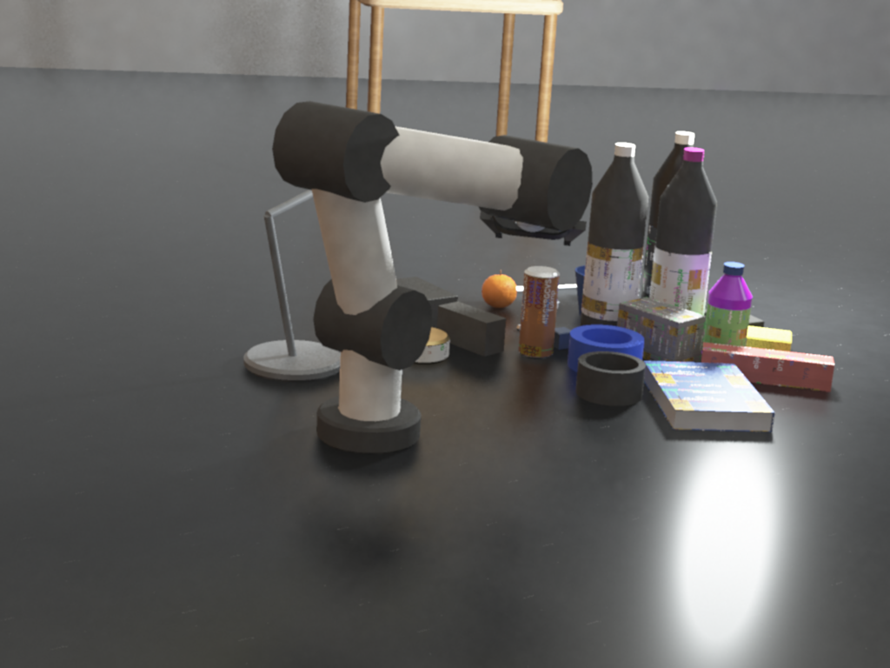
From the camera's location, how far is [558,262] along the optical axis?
2640mm

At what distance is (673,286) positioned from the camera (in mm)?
2123

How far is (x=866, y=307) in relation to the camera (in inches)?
96.62

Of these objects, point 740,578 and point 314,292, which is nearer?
point 740,578

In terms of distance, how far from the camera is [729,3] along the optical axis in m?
5.265

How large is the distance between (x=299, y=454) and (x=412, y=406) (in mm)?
167

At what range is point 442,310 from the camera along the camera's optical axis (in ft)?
6.957

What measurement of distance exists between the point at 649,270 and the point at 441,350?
46.6cm

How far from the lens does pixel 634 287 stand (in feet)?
7.035

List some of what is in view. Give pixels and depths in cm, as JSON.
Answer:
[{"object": "bottle", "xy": [614, 240], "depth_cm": 210.9}]

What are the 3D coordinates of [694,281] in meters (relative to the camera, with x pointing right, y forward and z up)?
(0.387, 2.120, 0.082)

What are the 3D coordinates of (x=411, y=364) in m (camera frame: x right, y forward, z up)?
(-0.041, 1.687, -0.037)

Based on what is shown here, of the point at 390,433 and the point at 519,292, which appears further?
the point at 519,292

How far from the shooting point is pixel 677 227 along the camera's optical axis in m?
2.096

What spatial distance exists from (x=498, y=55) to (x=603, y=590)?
3.999 meters

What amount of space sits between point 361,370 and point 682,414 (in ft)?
1.466

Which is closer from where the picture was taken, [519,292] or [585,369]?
[585,369]

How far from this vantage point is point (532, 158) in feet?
5.308
